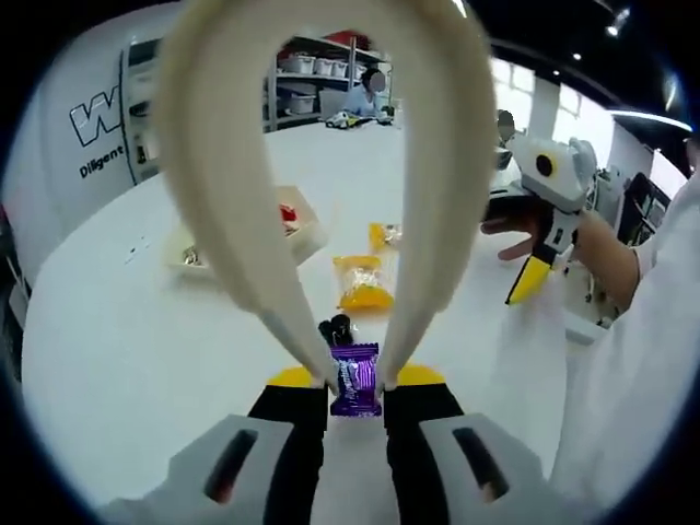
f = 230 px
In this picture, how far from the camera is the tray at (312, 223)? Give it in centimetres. 25.8
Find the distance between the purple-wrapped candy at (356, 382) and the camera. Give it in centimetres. 10.2
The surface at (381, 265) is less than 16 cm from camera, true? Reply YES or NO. NO
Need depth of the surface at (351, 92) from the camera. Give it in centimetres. 183.3
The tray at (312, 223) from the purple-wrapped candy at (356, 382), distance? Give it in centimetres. 19.3
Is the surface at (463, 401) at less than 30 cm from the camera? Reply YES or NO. YES
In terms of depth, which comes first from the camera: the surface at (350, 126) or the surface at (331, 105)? surface at (350, 126)
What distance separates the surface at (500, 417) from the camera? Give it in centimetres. 12.4
